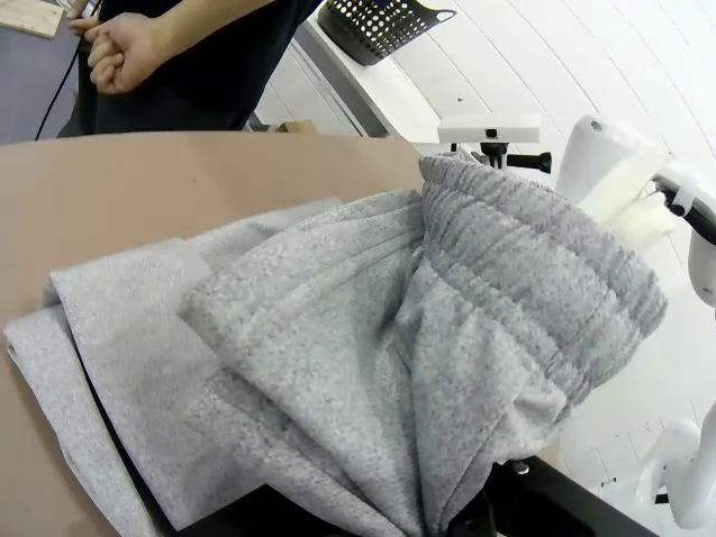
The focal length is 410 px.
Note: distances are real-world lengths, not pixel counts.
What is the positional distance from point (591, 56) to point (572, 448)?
1.947 meters

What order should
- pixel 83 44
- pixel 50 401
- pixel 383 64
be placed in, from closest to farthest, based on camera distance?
pixel 50 401
pixel 83 44
pixel 383 64

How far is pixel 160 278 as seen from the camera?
0.640 feet

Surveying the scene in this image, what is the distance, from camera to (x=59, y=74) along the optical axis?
3.469 ft

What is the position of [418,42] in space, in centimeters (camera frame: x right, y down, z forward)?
(27.1, -101.2, 161.2)

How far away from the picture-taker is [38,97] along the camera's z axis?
95.8cm

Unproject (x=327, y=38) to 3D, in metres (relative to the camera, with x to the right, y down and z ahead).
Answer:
(-0.065, -0.494, 0.777)

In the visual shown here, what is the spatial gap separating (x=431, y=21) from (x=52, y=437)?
0.921 m

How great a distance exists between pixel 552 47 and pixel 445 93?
538mm

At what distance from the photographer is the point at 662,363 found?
5.112ft

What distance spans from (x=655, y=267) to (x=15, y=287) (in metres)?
2.057

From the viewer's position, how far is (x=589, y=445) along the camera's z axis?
1787mm

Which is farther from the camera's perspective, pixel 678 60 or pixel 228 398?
pixel 678 60

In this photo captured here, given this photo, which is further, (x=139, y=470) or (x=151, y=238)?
(x=151, y=238)

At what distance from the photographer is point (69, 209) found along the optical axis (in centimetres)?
17.4

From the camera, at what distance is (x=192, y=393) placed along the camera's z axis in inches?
6.85

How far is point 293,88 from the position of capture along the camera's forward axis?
73.13 inches
